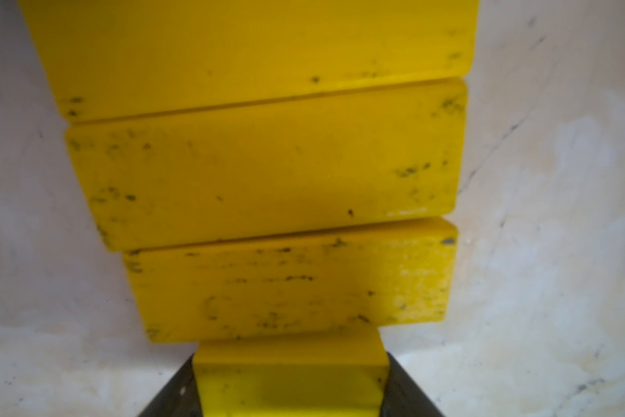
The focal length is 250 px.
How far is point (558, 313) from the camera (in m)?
0.096
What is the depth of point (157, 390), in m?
0.103
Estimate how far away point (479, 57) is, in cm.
6.6
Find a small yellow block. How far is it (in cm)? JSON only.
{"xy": [288, 392], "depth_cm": 8.2}
